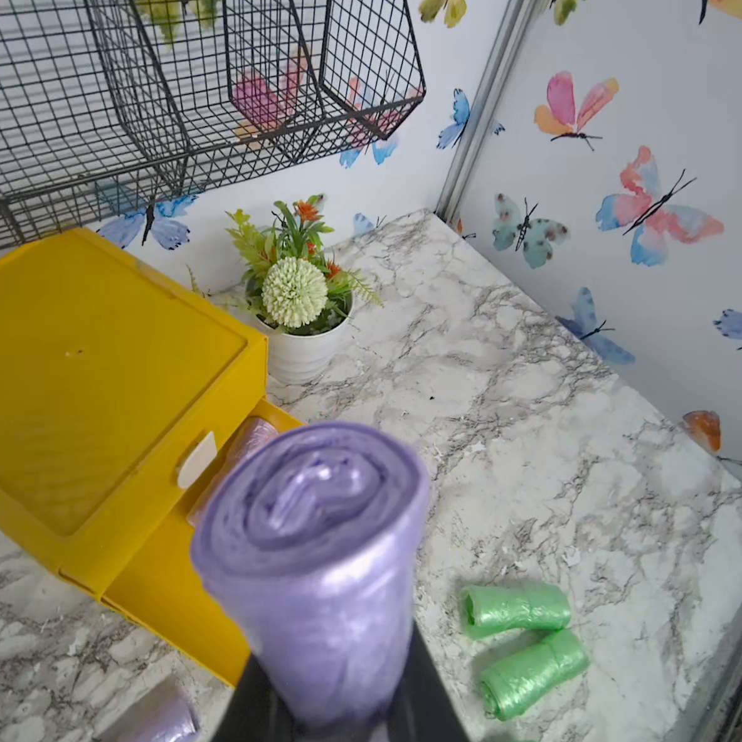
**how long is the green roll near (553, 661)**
4.3 in.

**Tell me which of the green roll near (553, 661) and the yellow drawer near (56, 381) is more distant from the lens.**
The green roll.

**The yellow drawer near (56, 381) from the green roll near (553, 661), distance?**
18.8 in.

